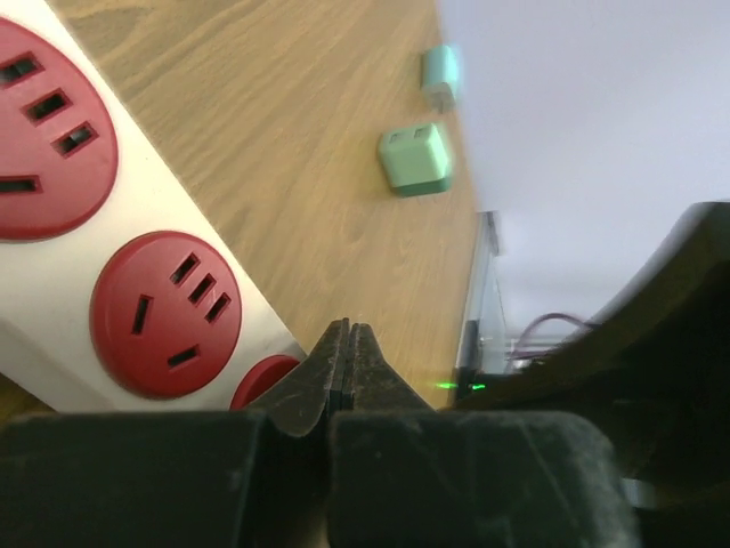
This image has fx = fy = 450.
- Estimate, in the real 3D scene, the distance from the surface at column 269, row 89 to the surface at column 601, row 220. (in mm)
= 609
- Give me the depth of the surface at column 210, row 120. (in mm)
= 165
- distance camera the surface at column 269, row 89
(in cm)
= 20.0
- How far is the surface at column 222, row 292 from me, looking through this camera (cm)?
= 9.7
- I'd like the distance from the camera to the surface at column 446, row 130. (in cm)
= 49.2
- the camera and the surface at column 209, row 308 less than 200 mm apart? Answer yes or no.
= Yes
